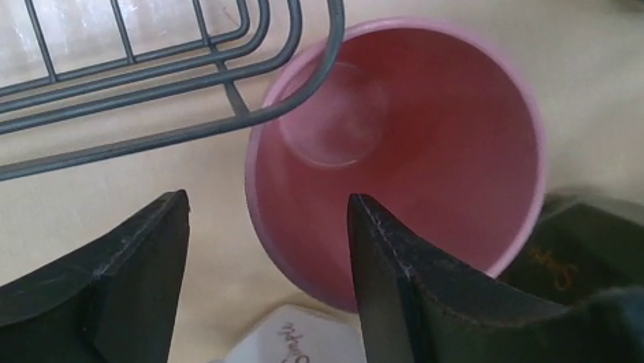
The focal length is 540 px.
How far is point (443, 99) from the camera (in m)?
0.181
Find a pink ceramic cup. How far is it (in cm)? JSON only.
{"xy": [408, 152], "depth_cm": 21.2}
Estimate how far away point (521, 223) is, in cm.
14.3
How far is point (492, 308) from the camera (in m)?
0.071
